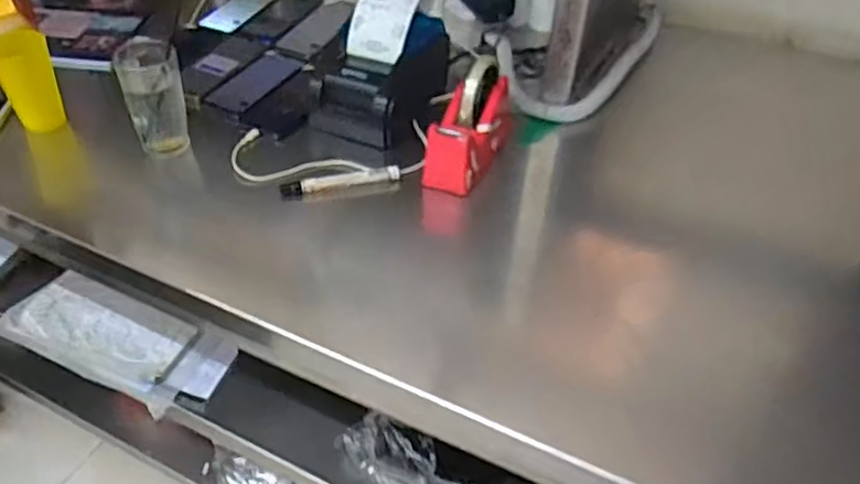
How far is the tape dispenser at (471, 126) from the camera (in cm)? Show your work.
Opposite edges: (505, 75), (427, 189)
Actual size ≈ 16.1 cm
Size in pixels = √((505 - 427)² + (189 - 75)²) = 138 px
Focal length ≈ 710 px
Distance = focal length · actual size / size in pixels = 710 · 16.1 / 138 = 82.8 cm
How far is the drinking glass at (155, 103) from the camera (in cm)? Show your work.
Opposite edges: (139, 35), (161, 156)
Actual size ≈ 15.6 cm
Size in pixels = √((161 - 139)² + (156 - 35)²) = 123 px
Distance = focal length · actual size / size in pixels = 710 · 15.6 / 123 = 90.0 cm
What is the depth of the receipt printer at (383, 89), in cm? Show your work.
Opposite edges: (418, 11), (369, 147)
Actual size ≈ 18.7 cm
Size in pixels = √((418 - 369)² + (147 - 11)²) = 145 px
Distance = focal length · actual size / size in pixels = 710 · 18.7 / 145 = 91.6 cm
